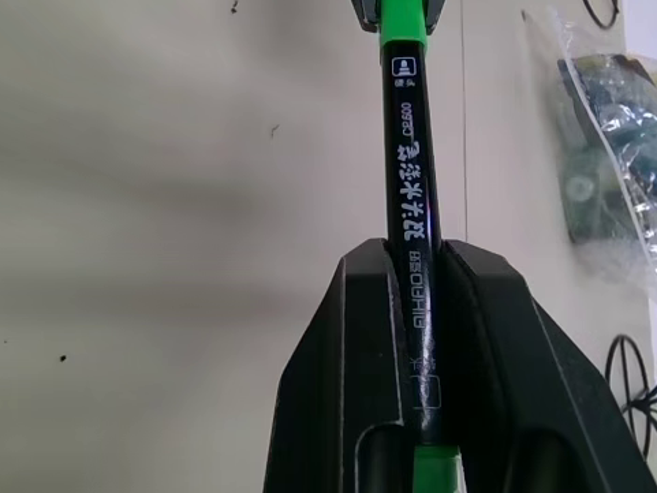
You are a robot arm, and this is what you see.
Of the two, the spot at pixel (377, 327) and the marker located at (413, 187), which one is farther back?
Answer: the marker located at (413, 187)
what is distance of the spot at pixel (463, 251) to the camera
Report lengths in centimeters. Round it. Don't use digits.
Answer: eight centimetres
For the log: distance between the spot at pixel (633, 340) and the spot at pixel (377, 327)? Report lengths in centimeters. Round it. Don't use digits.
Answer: fifty-six centimetres
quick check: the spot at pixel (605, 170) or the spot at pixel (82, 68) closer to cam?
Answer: the spot at pixel (82, 68)
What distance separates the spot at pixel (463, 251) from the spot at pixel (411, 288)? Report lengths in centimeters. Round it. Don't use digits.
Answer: one centimetre
